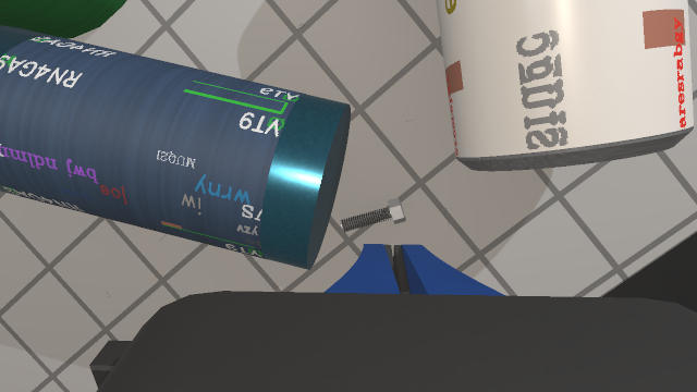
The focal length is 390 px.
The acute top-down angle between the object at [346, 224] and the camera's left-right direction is 17°.
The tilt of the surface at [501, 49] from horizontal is 43°.
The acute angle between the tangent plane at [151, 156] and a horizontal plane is 1°.
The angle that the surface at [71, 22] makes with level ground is 90°.
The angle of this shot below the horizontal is 80°.
